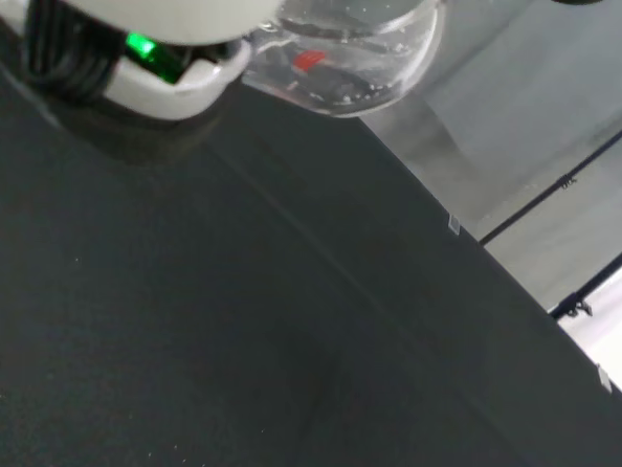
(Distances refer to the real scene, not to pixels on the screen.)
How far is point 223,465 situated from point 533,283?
5.414ft

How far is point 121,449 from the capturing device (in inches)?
10.89

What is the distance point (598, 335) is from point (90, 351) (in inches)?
35.62

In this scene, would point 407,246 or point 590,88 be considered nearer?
point 407,246

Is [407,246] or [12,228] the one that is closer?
[12,228]

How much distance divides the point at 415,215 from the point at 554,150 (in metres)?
0.490

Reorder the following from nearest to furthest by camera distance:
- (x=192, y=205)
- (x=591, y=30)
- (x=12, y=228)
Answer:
(x=12, y=228)
(x=192, y=205)
(x=591, y=30)

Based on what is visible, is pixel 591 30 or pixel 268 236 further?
pixel 591 30

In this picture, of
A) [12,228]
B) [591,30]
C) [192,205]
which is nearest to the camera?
[12,228]

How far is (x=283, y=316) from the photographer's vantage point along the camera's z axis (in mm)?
414

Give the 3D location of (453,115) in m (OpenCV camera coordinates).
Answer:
(0.239, -0.197, 1.073)

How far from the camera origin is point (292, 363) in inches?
15.40

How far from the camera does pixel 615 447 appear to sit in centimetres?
67.5

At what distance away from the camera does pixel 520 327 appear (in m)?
0.705

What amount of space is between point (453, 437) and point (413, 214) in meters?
0.279

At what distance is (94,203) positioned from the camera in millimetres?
358

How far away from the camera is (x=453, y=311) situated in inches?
23.86

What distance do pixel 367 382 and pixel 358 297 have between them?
0.082 m

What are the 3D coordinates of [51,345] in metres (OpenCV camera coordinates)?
(-0.114, 0.049, 0.284)

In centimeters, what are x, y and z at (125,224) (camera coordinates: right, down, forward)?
(-10.6, -0.5, 36.5)

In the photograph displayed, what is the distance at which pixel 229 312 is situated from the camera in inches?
14.99

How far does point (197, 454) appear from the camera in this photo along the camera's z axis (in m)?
0.301

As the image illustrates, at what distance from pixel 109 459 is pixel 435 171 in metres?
0.928
